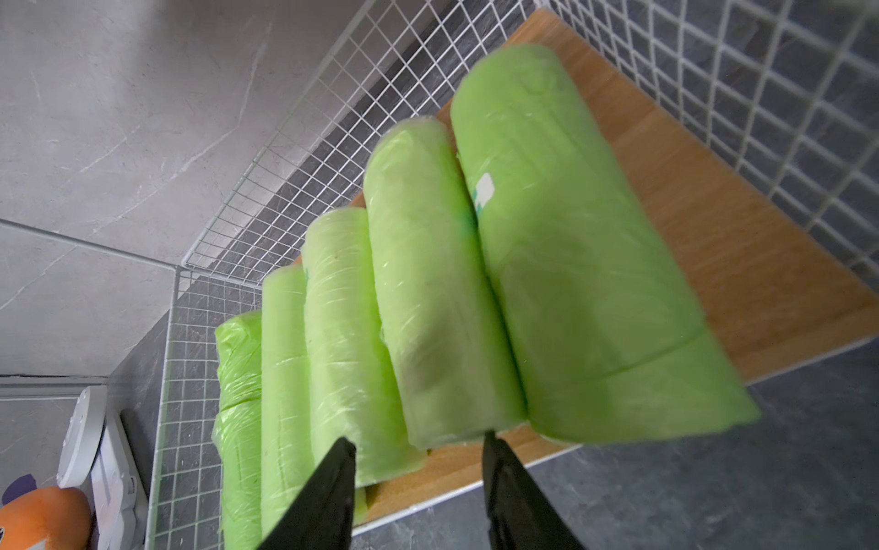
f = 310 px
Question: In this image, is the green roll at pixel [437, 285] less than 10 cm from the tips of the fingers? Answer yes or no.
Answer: yes

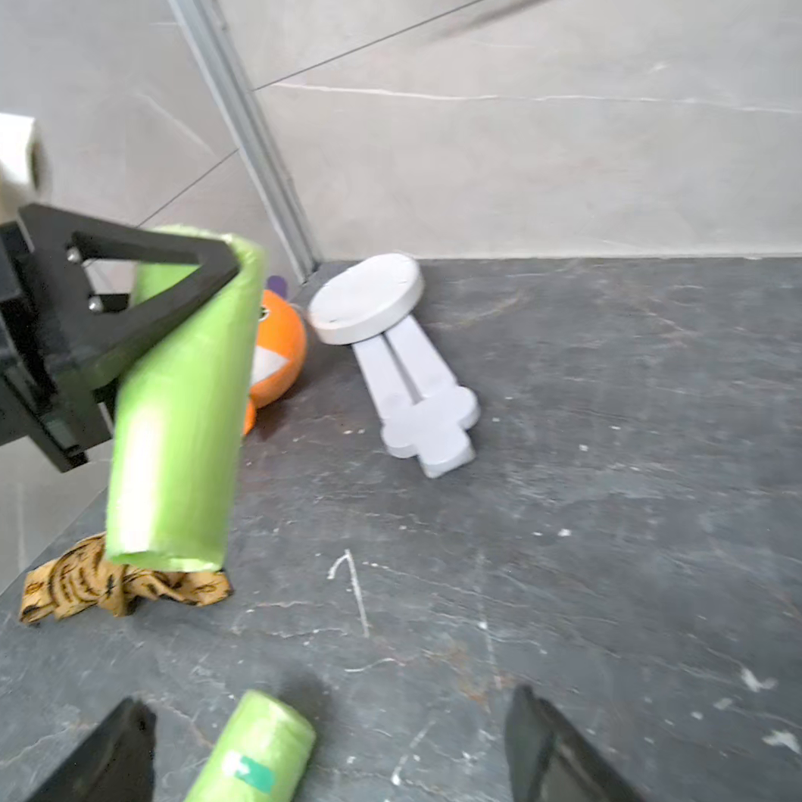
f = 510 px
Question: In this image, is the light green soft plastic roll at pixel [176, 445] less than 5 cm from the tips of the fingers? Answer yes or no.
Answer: no

